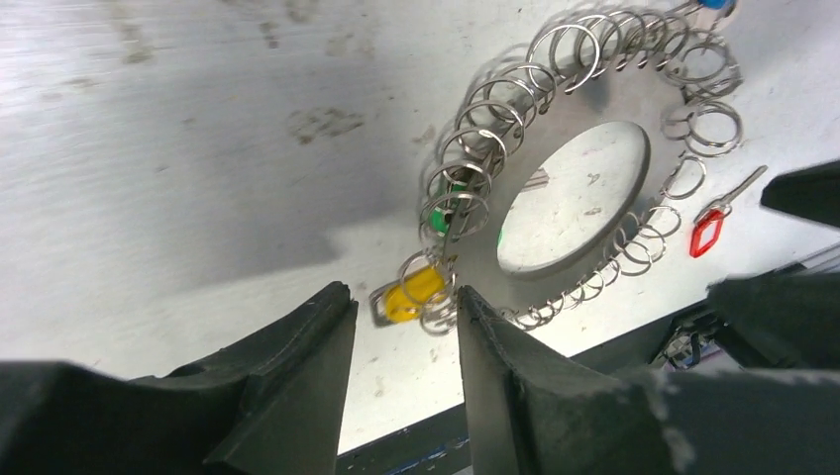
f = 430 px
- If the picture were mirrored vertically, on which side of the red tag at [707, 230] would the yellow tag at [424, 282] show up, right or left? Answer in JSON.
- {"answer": "left"}
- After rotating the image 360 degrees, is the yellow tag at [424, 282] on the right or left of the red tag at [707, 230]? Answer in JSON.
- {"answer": "left"}
